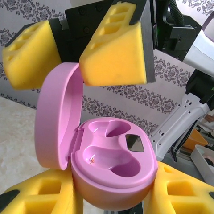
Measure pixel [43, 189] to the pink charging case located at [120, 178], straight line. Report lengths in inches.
Somewhere around 1.2 in.
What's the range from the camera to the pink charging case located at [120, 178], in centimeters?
The camera is 6.5 cm from the pink charging case located at [120, 178].
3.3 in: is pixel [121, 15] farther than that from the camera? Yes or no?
yes
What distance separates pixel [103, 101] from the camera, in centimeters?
76.0 cm or so.
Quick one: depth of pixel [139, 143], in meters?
Somewhere near 0.086 m.
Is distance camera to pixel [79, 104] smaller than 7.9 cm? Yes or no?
no
